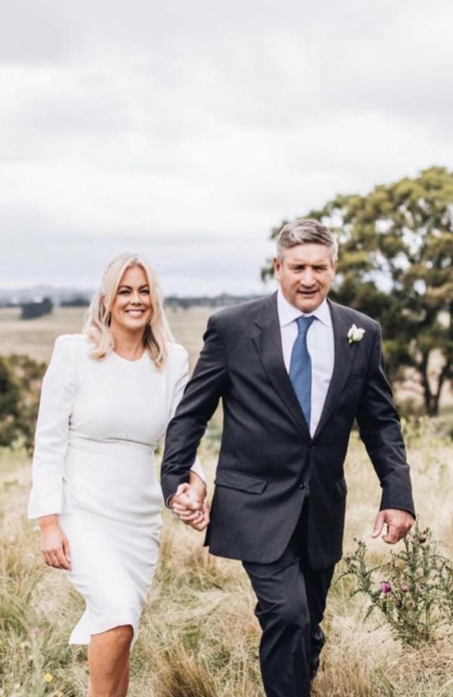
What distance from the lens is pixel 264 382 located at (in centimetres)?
379

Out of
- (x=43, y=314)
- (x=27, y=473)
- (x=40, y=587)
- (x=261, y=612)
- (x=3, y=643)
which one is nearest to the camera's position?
(x=261, y=612)

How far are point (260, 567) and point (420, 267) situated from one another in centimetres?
2924

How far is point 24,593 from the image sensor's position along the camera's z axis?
5301mm

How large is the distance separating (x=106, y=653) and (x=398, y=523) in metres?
1.36

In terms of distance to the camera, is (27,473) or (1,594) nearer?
(1,594)

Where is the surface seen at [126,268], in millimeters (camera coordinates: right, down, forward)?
(-449, -358, 4023)

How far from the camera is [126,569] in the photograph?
12.7 feet

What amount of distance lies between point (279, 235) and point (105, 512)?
4.68 ft

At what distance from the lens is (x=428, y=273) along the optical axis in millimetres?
31859

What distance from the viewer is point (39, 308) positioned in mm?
54094

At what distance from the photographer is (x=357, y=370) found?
393 cm

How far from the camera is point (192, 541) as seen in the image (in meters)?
6.17

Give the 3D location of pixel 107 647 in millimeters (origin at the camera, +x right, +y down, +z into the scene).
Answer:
(-482, 1212, 3635)

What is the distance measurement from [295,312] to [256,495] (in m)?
0.81

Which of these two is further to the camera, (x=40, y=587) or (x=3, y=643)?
(x=40, y=587)

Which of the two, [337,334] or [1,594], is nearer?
[337,334]

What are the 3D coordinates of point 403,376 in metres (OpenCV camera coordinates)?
(6.25, 0.97, 31.69)

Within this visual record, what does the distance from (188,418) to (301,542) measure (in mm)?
737

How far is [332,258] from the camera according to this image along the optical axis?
3885mm

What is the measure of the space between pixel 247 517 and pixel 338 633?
1.23 meters

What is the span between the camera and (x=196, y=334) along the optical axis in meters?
16.9

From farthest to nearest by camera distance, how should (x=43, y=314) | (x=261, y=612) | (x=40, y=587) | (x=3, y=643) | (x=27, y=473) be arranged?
(x=43, y=314) > (x=27, y=473) > (x=40, y=587) > (x=3, y=643) > (x=261, y=612)
